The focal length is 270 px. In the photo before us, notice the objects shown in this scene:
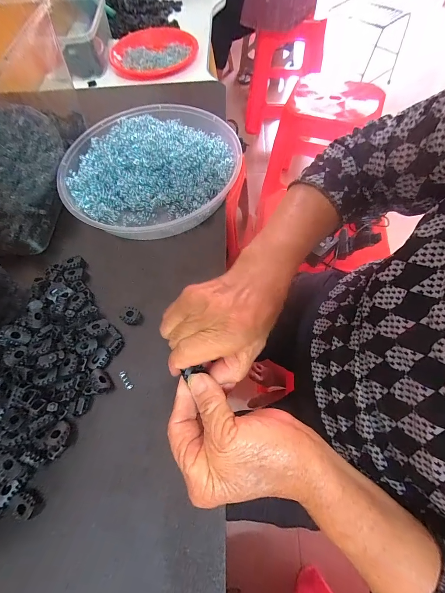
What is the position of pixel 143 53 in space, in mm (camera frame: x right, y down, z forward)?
(-222, -685, 748)

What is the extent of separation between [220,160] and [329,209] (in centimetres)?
16.3

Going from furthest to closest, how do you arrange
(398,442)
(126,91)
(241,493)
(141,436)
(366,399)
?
(126,91), (141,436), (366,399), (398,442), (241,493)

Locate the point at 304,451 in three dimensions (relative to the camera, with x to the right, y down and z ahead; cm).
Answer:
(5.3, 9.9, 17.0)

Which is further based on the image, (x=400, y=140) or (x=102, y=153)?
(x=102, y=153)

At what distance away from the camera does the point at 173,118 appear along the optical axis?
403mm

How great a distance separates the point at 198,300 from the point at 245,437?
9.8 cm

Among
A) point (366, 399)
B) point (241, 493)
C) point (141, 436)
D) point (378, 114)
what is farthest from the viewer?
point (378, 114)

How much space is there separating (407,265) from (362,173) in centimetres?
11.5

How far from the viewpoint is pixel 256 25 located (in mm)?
1293

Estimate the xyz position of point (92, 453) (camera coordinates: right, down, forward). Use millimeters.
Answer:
(-165, 199, 336)

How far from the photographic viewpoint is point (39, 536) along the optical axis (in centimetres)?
27.2

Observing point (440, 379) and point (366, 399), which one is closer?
point (440, 379)

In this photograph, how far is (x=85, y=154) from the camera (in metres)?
0.364

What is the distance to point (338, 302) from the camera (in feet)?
1.085

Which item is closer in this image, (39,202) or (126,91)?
(39,202)

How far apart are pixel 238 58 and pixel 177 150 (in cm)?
202.9

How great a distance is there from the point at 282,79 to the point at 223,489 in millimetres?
2228

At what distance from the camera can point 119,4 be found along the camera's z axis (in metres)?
0.841

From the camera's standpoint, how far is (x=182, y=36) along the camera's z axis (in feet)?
2.452

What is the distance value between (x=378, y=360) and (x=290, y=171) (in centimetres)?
135.1

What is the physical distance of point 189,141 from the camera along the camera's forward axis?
1.149 feet

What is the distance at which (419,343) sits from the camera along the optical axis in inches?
8.03
